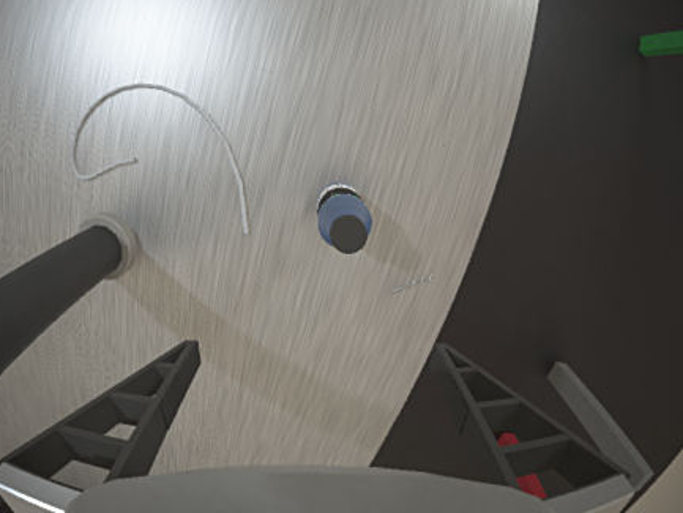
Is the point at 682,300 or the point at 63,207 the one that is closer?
the point at 63,207

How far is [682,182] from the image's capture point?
1326 millimetres

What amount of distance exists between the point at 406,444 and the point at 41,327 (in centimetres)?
183.9

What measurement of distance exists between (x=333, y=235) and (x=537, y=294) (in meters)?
1.47

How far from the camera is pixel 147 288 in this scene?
0.44 meters

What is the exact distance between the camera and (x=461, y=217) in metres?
0.43

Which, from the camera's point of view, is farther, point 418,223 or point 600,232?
point 600,232

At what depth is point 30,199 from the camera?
37.8 cm

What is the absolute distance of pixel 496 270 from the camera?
140.0cm

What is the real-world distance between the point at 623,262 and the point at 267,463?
1816 mm

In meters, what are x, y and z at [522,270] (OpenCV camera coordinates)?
(0.771, 0.058, 1.410)

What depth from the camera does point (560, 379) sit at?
152.6cm

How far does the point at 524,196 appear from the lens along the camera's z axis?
1.30 m

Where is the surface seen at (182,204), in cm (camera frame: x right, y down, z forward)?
(-19.0, -6.3, 40.3)

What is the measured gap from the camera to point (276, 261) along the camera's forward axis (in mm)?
436

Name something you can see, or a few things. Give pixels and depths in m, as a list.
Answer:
- bottle (346, 226): 0.288 m

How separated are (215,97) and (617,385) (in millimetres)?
2555

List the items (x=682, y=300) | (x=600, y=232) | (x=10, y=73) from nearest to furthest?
(x=10, y=73)
(x=600, y=232)
(x=682, y=300)
